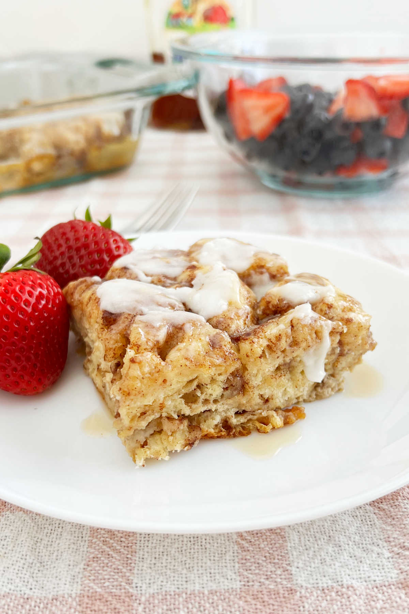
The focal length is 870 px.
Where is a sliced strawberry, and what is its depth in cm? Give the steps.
Location: (237, 109)
Endpoints: (232, 78), (243, 140)
Size in pixels = √((243 − 232)² + (140 − 78)²) = 63 px
Real size ≈ 3.5 cm
Distance from the camera = focal length × real size ÷ size in pixels = 870 × 3.5 ÷ 63 = 48.3 cm
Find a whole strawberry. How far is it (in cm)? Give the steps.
Location: (81, 250)
Endpoints: (39, 260), (126, 240)
Size in pixels = √((126 − 39)² + (260 − 240)²) = 89 px
Real size ≈ 3.5 cm
Distance from the camera = focal length × real size ÷ size in pixels = 870 × 3.5 ÷ 89 = 34.2 cm
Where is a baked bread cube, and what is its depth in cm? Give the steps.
Location: (211, 342)
Endpoints: (86, 349), (371, 334)
Size in pixels = √((371 − 86)² + (349 − 334)²) = 285 px
Real size ≈ 9.6 cm
Distance from the camera = focal length × real size ÷ size in pixels = 870 × 9.6 ÷ 285 = 29.3 cm
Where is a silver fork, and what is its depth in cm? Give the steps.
Location: (164, 212)
Endpoints: (124, 236), (198, 187)
Size in pixels = √((198 − 124)² + (236 − 187)²) = 89 px
Real size ≈ 4.7 cm
Distance from the camera = focal length × real size ÷ size in pixels = 870 × 4.7 ÷ 89 = 45.9 cm
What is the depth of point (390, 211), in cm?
50.8
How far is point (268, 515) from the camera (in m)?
0.246
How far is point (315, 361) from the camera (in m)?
0.293
